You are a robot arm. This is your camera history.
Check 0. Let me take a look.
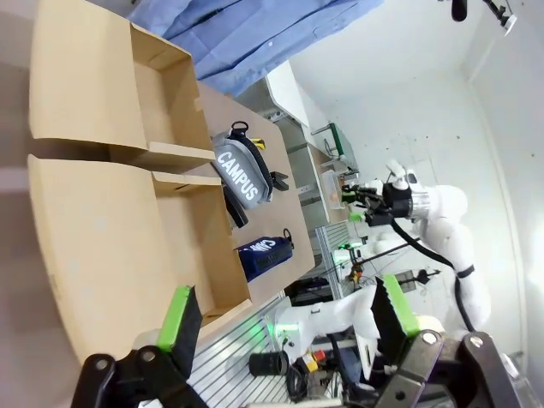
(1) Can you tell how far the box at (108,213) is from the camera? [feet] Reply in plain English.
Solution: I'd estimate 1.0 feet.
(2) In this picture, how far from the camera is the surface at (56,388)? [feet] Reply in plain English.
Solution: About 0.8 feet.
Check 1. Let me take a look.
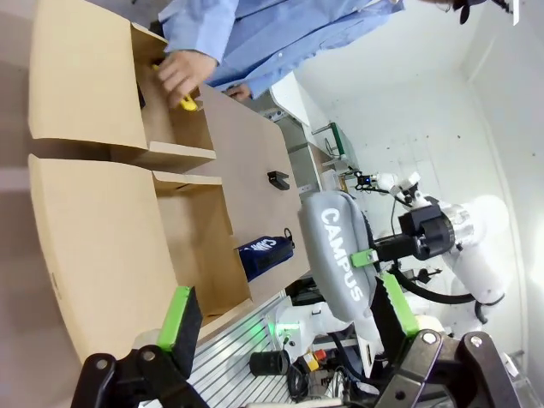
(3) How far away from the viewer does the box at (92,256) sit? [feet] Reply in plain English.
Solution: Its depth is about 0.9 feet.
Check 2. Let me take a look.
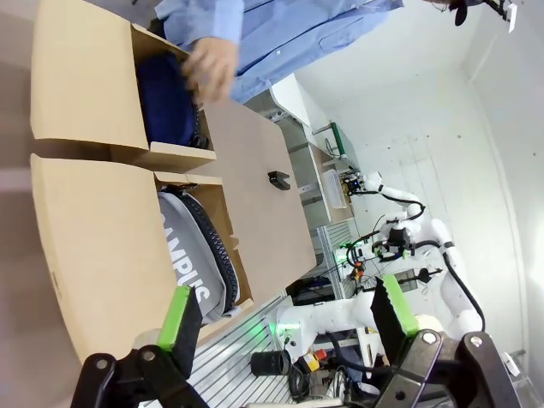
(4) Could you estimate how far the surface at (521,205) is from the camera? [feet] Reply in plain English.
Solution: I'd say 8.3 feet.
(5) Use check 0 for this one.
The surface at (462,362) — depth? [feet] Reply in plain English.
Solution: The surface at (462,362) sits about 0.3 feet away.
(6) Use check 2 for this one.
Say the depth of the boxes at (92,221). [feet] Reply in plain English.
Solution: It's roughly 0.9 feet from the lens.
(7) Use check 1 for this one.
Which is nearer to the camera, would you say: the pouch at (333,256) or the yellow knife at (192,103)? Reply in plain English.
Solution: The pouch, it seems.
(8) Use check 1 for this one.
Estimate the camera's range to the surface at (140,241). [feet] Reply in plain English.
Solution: It's 1.1 feet away.
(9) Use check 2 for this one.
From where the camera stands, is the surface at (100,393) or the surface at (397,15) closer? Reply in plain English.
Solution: I'd say the surface at (100,393).
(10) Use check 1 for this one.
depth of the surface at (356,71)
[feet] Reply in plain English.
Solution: Around 9.9 feet.
